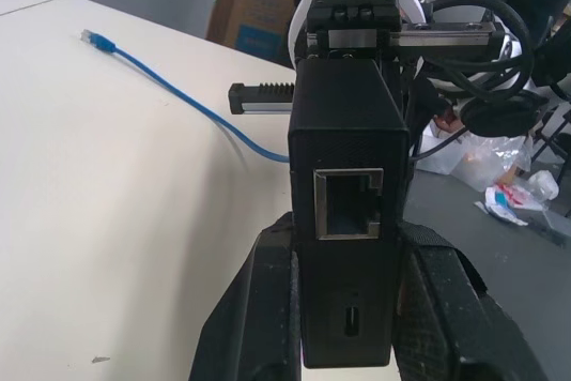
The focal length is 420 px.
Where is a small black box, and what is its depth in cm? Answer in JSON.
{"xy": [348, 135], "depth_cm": 7.6}
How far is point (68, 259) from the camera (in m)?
0.21
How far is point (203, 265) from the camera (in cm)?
23.9
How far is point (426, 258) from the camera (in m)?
0.07
